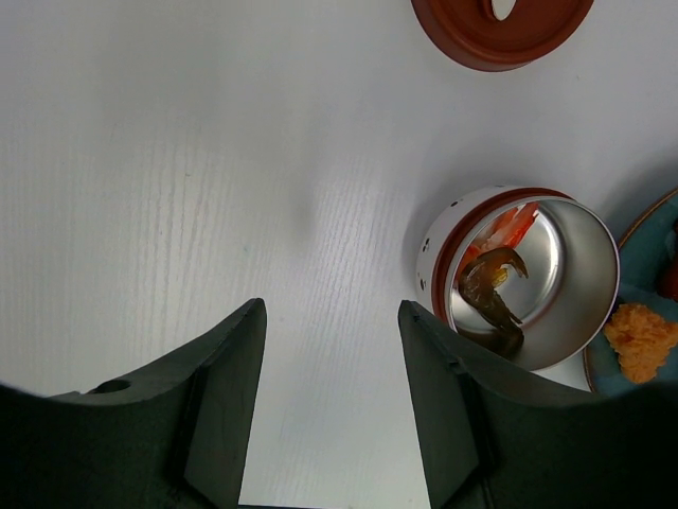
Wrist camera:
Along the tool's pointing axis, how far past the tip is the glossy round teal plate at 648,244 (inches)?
4.6 inches
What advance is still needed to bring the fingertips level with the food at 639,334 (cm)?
5.9 centimeters
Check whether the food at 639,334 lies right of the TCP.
yes
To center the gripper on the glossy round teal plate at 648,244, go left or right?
right
